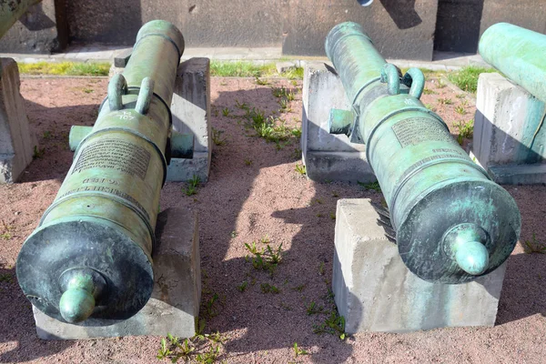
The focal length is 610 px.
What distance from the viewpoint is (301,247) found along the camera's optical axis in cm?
460

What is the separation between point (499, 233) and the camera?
2.87 meters

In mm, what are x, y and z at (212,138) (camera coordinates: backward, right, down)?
(-6453, -636, -454)

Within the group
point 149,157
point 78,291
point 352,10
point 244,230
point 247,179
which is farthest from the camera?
point 352,10

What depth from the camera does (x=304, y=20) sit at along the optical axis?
899 cm

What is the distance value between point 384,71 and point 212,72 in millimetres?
4951

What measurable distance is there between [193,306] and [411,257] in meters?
1.32

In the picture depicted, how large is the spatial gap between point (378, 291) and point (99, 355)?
5.37 ft

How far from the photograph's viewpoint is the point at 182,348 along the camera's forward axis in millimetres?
3512

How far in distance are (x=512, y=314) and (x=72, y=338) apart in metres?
2.71

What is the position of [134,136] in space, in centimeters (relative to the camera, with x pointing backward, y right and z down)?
(-329, -74, -24)

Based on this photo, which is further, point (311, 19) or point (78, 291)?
point (311, 19)

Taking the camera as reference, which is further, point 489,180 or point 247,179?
point 247,179

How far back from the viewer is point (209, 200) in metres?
5.32

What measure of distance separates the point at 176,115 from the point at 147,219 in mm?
2707

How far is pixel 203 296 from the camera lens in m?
4.01

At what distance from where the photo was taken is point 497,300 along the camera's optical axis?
3672 mm

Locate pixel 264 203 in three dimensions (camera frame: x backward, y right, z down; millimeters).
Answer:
(-5254, -74, 183)

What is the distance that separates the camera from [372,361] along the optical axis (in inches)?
137

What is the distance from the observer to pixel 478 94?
5867 millimetres

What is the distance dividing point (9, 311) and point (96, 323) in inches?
51.0

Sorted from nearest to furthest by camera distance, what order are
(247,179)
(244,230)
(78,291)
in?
(78,291) → (244,230) → (247,179)
